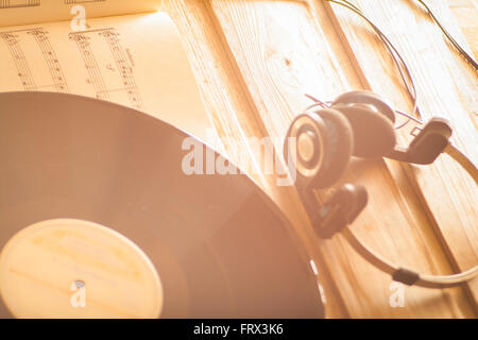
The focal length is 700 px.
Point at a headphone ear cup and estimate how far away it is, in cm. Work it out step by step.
Pixel: (335, 148)
Edge pixels: (329, 186), (339, 112)
Apparent size = sqrt((339 - 329)^2 + (186 - 112)^2) = 75 px
True size: about 5.0 cm
Distance = focal length * true size / apparent size = 700 * 5.0 / 75 = 46.7 cm
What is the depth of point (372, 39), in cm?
63.1
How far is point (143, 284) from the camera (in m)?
0.45
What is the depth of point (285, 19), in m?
0.62
